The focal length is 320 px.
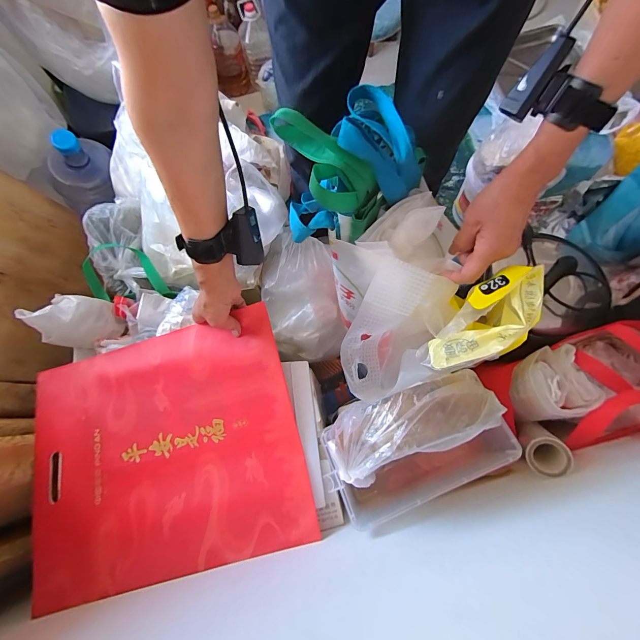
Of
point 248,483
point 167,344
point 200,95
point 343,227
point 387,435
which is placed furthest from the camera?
point 167,344

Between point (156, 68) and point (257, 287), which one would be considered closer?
point (156, 68)

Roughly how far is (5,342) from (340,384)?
29.74 inches

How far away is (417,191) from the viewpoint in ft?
1.60

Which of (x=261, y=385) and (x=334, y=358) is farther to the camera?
(x=334, y=358)

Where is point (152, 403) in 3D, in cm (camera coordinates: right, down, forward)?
(-28.7, 14.3, 54.7)

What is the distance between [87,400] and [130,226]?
0.40 m

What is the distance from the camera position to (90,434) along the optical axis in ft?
1.78

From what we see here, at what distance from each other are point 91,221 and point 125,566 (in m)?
0.68

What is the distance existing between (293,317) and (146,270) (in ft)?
1.12

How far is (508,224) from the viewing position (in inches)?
13.89

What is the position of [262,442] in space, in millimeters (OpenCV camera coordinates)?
(-91, 196, 511)

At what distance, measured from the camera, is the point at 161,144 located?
28.4cm

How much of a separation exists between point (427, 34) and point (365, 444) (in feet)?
1.78

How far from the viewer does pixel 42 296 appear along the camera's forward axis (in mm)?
785

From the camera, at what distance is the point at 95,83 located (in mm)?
1052

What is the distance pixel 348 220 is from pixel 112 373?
0.49 meters

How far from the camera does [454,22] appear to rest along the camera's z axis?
15.70 inches

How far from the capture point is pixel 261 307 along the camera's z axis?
0.55m

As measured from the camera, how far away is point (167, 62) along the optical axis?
23.5 cm

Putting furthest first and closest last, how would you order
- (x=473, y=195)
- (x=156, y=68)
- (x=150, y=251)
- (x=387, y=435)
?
(x=473, y=195), (x=150, y=251), (x=387, y=435), (x=156, y=68)

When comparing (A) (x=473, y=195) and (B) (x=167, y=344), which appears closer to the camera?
(B) (x=167, y=344)

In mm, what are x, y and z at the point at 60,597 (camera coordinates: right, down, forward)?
(-389, 414, 477)
